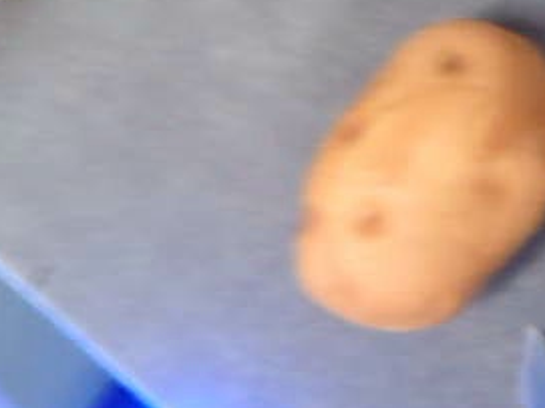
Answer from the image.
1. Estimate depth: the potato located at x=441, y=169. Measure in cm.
23.5
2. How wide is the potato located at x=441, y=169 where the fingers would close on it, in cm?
6.0
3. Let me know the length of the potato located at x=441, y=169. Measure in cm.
9.2
